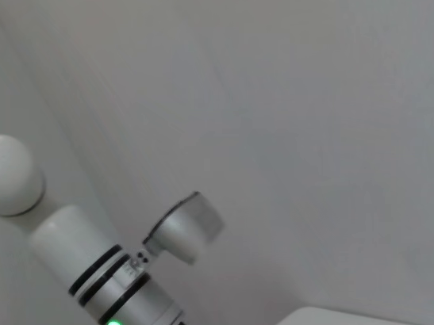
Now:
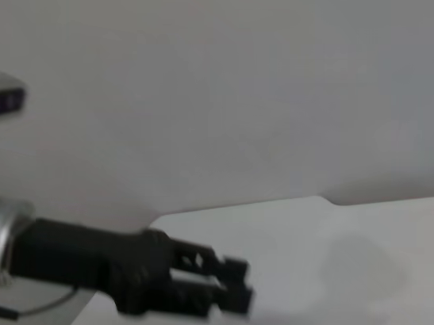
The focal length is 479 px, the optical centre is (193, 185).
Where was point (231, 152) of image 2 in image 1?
[415, 264]
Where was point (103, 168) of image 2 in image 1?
[264, 240]
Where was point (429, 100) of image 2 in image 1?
out of view
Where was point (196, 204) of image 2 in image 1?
[353, 305]
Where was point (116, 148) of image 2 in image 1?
[284, 225]
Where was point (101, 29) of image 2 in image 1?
[313, 115]
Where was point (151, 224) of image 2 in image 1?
[292, 312]
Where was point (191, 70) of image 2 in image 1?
[398, 172]
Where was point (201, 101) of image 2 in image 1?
[398, 205]
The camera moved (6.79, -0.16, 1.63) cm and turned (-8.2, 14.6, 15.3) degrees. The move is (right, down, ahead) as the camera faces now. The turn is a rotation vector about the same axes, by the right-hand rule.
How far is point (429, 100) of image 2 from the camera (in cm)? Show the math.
Same point in image 1: out of view, so can't triangulate
Estimated depth ≈ 44.6 cm
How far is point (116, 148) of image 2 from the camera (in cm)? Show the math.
Same point in image 1: (284, 225)
Lens distortion: small
With the camera's turn undone = (284, 225) rotated by (8.2, -14.6, -15.3) degrees = (160, 148)
Disparity in x = 160 - 116 = 44 px
Pixels from centre = 160 - 193 = -33 px
Depth = (focal length · move right - pixels from centre · move ahead) / disparity = (479 · 6.79 - (-33) · 1.63) / 44 = (3252.41 - (-53.79)) / 44 = 3306.2 / 44 = 75.1 cm
